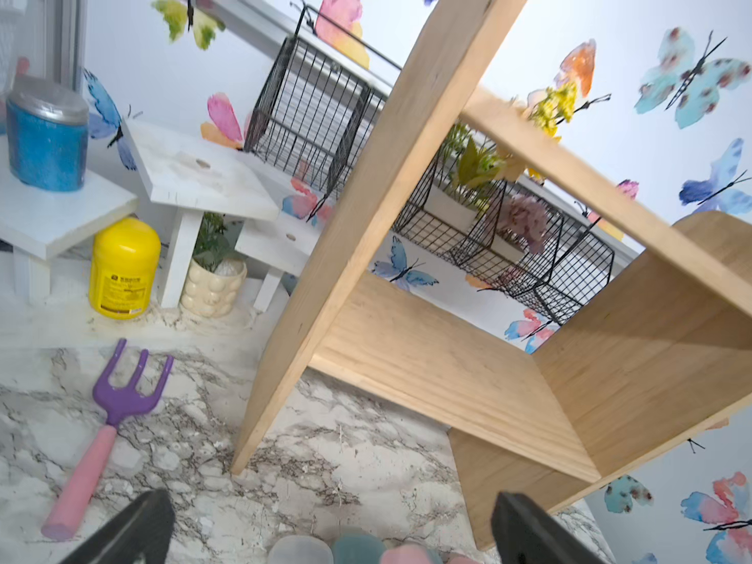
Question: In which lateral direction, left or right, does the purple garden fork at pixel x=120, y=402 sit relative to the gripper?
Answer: The purple garden fork at pixel x=120, y=402? left.

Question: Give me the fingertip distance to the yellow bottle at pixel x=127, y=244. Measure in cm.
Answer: It measures 42.3 cm.

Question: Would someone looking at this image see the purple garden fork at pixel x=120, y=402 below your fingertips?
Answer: No.

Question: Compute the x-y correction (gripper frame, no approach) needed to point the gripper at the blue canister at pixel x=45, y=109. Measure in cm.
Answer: The alignment correction needed for the blue canister at pixel x=45, y=109 in gripper coordinates is 26.9 cm left and 10.2 cm up.

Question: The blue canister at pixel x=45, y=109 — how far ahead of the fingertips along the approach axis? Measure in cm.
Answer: It's 30.8 cm.

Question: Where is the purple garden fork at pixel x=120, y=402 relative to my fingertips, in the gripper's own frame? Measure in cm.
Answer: Move 25.0 cm left, 18.4 cm down and 25.7 cm forward.

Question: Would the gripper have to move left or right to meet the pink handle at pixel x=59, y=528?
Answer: Left, that's it.

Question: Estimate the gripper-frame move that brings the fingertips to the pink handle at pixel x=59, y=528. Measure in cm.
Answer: In the gripper's frame, the offset from the fingertips to the pink handle at pixel x=59, y=528 is 23.9 cm left, 20.5 cm down and 12.7 cm forward.

